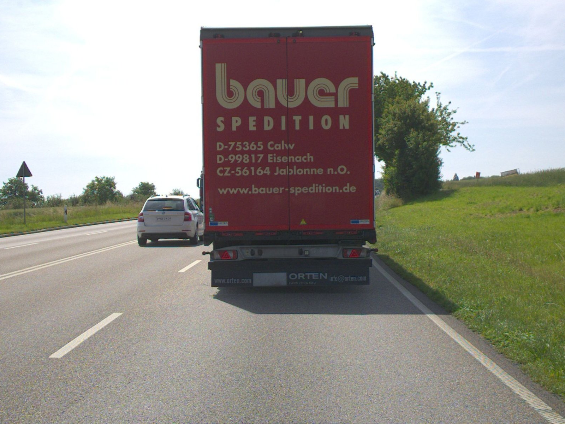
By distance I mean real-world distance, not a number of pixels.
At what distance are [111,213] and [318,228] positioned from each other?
58.4 meters

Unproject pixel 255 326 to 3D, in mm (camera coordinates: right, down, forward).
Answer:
(-305, 1286, 13690)

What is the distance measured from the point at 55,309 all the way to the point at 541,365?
7347 millimetres

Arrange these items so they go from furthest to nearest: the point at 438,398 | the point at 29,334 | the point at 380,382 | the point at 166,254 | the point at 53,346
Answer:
the point at 166,254 > the point at 29,334 > the point at 53,346 > the point at 380,382 > the point at 438,398

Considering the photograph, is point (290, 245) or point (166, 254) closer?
point (290, 245)

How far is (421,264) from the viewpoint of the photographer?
24.3 meters

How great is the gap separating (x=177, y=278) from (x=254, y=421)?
13.0m

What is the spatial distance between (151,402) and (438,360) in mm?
3192

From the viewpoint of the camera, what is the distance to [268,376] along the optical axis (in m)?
10.1

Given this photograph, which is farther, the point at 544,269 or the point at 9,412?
the point at 544,269

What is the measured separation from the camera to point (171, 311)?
610 inches

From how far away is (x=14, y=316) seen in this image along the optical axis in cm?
1496

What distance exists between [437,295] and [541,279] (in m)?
2.57

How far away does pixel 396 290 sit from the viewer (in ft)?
60.6

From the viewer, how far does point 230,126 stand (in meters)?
17.4

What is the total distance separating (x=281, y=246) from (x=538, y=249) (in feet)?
31.2

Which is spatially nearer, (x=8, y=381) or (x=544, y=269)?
(x=8, y=381)

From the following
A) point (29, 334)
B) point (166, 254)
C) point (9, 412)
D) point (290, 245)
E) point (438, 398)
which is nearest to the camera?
point (9, 412)

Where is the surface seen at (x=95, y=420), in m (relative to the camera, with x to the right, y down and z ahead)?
(-1.27, 1.41, 8.22)

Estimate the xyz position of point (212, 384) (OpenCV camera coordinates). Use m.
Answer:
(-0.55, 1.35, 9.52)

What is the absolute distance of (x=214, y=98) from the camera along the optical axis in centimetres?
1745

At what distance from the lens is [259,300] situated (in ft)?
55.8

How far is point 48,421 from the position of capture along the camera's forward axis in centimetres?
800
